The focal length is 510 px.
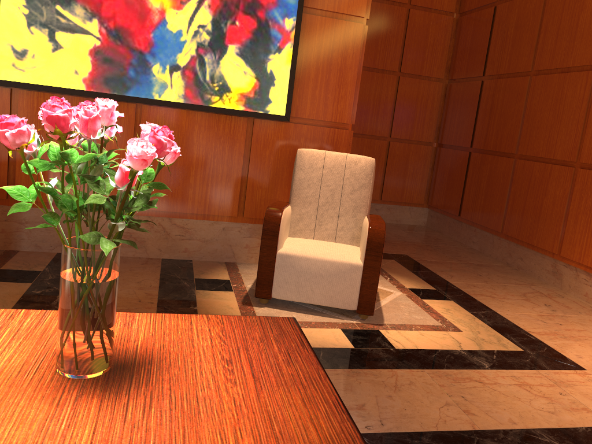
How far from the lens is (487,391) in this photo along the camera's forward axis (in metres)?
2.41

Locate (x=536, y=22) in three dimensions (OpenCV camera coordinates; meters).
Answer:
(2.31, -1.71, 4.91)

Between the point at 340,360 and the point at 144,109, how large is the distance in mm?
2214

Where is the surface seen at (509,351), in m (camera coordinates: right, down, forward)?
(1.21, 0.85, 2.92)

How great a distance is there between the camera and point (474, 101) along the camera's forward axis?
19.1ft

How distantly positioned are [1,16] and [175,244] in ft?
6.19

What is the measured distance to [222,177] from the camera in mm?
3826

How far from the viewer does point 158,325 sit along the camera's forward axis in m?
1.41

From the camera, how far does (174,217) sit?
3.82m

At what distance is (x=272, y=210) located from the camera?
3.14m

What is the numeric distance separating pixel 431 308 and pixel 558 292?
4.97 ft

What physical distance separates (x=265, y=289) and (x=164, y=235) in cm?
111

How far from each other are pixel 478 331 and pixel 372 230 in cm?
92

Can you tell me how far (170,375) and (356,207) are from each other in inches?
94.8

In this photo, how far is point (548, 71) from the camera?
4718 mm

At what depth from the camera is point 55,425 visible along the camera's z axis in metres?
0.93

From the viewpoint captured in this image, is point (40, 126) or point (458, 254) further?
point (458, 254)

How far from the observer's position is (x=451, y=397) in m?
2.31

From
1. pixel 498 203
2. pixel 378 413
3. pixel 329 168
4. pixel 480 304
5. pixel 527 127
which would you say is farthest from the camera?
pixel 498 203

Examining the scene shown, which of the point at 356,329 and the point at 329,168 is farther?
the point at 329,168

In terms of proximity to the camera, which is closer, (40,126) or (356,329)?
(356,329)

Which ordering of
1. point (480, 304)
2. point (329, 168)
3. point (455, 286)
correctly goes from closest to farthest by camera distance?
1. point (329, 168)
2. point (480, 304)
3. point (455, 286)

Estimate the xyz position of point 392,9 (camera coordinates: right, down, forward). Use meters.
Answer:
(1.16, -2.29, 6.12)
